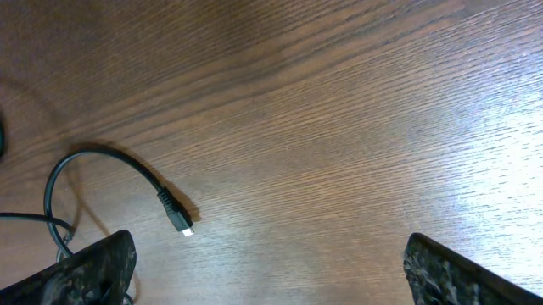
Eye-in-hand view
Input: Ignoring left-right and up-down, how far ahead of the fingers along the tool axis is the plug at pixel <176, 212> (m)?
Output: About 0.120 m, forward only.
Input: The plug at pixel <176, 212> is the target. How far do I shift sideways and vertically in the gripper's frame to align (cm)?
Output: The in-plane displacement from the gripper axis to the plug at pixel <176, 212> amounts to 8.0 cm to the left and 7.4 cm down.
